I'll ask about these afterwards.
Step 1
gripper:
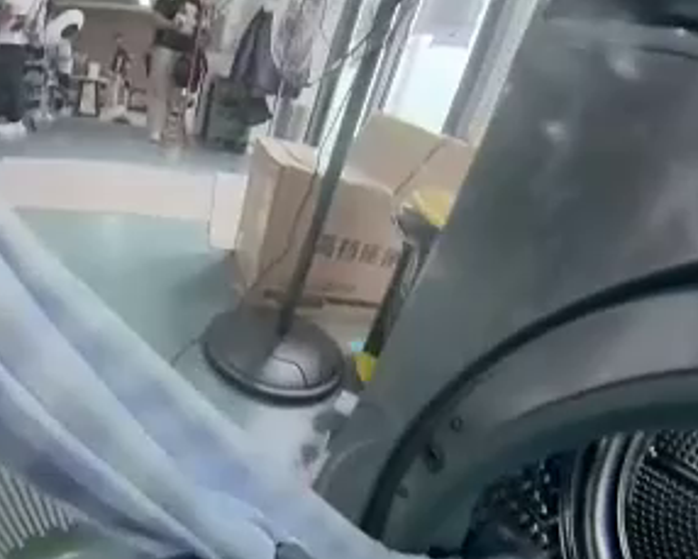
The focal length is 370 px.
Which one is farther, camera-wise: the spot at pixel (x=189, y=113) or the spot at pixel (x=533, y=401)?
the spot at pixel (x=189, y=113)
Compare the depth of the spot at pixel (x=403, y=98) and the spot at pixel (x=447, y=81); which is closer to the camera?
the spot at pixel (x=447, y=81)
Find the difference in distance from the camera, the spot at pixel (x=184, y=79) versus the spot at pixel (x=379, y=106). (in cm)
98 centimetres
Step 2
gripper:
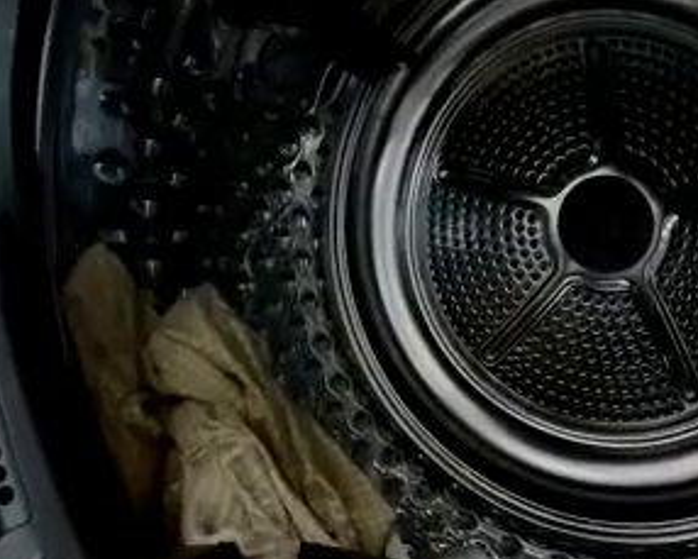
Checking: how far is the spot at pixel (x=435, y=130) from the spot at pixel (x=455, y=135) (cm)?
2 centimetres
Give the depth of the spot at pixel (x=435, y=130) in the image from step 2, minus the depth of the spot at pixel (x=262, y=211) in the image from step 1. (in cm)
-71 centimetres
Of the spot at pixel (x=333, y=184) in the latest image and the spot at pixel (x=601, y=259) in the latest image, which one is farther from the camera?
the spot at pixel (x=333, y=184) in the latest image
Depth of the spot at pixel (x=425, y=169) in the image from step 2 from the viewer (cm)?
43 centimetres
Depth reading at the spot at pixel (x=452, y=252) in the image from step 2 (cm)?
42 centimetres
